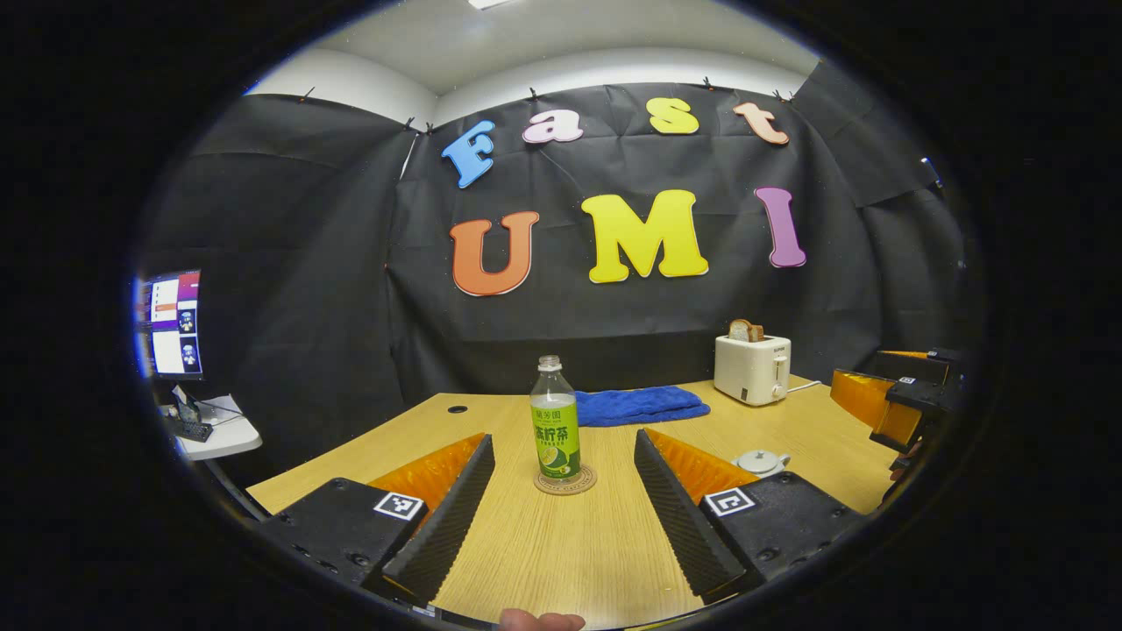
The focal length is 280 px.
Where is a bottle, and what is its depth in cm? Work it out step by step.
Position in the image: (550, 395)
Endpoints: (532, 420), (577, 415)
Apparent span = sqrt((577 - 532)^2 + (420 - 415)^2) = 45 px
Actual span ≈ 5.9 cm
Distance from the camera = focal length * actual span / apparent span = 280 * 5.9 / 45 = 36.7 cm
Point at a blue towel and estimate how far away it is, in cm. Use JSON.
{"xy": [609, 408], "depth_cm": 61.9}
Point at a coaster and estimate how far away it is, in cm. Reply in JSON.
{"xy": [582, 480], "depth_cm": 34.9}
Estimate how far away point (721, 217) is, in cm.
74.5
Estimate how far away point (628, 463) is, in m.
0.39
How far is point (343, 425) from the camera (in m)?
0.68
